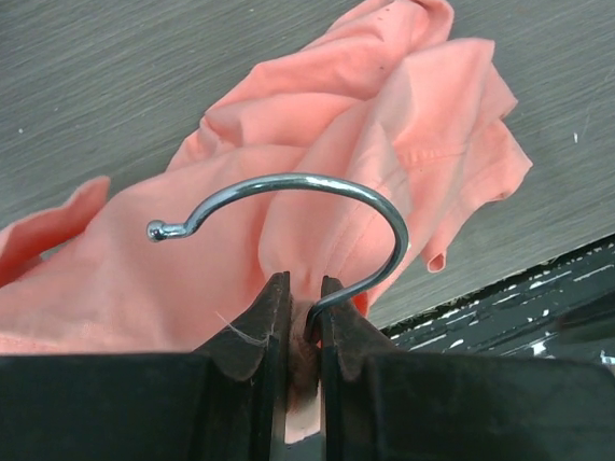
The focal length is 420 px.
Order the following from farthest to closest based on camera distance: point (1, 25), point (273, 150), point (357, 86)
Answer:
point (1, 25), point (357, 86), point (273, 150)

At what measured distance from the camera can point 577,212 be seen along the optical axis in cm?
38.4

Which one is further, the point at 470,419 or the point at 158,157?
the point at 158,157

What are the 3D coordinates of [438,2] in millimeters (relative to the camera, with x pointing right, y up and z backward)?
(102, 177, -327)

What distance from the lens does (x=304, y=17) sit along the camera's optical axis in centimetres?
36.2

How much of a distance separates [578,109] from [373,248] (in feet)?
1.017

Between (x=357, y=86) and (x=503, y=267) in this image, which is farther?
(x=503, y=267)

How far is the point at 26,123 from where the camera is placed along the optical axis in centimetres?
36.4

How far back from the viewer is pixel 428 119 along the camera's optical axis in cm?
28.7

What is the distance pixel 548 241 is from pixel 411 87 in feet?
0.706

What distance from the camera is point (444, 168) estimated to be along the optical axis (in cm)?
30.0

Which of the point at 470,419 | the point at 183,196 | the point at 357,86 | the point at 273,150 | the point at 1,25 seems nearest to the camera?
the point at 470,419

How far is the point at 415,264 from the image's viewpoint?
38.4 centimetres

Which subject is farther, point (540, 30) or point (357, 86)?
point (540, 30)

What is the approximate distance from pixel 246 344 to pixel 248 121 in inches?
9.82

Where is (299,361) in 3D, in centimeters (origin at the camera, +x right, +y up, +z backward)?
(-0.2, -3.5, -11.3)

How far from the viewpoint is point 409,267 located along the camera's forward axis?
38.4cm

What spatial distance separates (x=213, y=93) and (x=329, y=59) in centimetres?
10.5

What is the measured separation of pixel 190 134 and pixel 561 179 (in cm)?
33.5

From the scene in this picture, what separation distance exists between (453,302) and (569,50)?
0.245m

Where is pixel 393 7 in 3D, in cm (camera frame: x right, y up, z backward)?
(6.3, 16.5, -31.2)

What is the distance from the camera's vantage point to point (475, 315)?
0.392 metres

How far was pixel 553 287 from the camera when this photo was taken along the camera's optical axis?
389 millimetres
